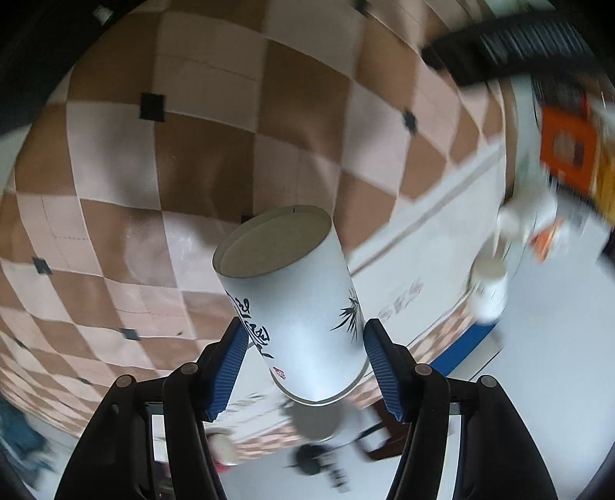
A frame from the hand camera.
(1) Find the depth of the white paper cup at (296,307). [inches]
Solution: 3.2 inches
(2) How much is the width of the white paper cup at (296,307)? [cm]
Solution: 4.7 centimetres
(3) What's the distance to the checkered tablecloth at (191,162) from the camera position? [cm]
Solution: 9.7 centimetres
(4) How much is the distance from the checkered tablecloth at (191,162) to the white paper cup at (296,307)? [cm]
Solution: 8.3 centimetres
